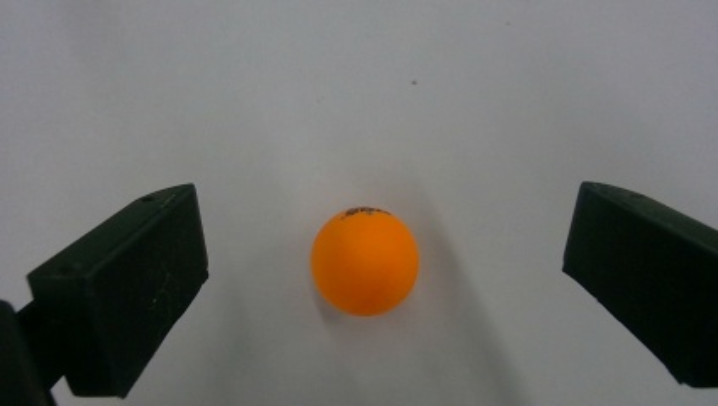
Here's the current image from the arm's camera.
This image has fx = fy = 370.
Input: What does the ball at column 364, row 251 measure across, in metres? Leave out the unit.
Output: 0.037
